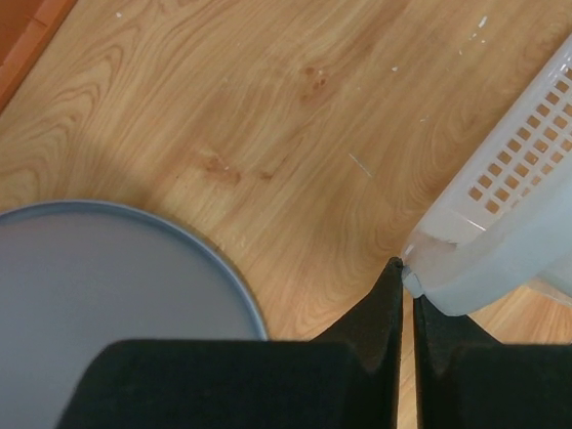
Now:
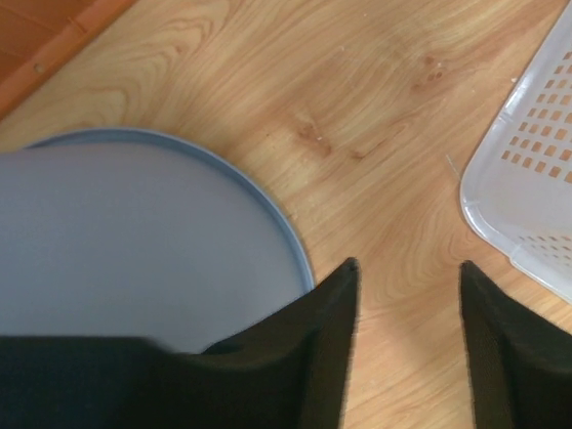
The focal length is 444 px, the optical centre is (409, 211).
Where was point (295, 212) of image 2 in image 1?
[222, 242]
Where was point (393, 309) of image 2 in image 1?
[339, 312]
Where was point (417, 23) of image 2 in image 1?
[289, 38]
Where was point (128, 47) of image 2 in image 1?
[26, 127]
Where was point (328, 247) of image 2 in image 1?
[261, 268]
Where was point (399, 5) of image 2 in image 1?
[268, 27]
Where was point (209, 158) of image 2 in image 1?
[126, 211]
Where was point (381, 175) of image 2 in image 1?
[294, 188]
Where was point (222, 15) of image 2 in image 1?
[107, 77]
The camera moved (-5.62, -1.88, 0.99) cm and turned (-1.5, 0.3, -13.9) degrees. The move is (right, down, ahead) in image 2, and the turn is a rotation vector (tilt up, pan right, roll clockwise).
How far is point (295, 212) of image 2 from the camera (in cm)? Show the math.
Match in image 1: (222, 242)
Lens distortion: small
Without the rotation = (222, 242) rotated by (1.5, -0.3, 13.9) degrees = (219, 184)
Parallax in x = 219 − 295 = -76 px
Pixels from centre = 219 − 409 = -190 px
Depth = (focal length × move right − pixels from centre × move ahead) ÷ parallax = (444 × (-5.62) − (-190) × 0.99) ÷ (-76) = (-2495.28 − (-188.1)) ÷ (-76) = -2307.18 ÷ (-76) = 30.4 cm
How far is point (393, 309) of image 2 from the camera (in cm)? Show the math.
Match in image 1: (339, 312)
Lens distortion: small
Without the rotation = (339, 312) rotated by (1.5, -0.3, 13.9) degrees = (316, 280)
Parallax in x = 316 − 393 = -77 px
Pixels from centre = 316 − 409 = -93 px
Depth = (focal length × move right − pixels from centre × move ahead) ÷ parallax = (444 × (-5.62) − (-93) × 0.99) ÷ (-77) = (-2495.28 − (-92.07)) ÷ (-77) = -2403.21 ÷ (-77) = 31.2 cm
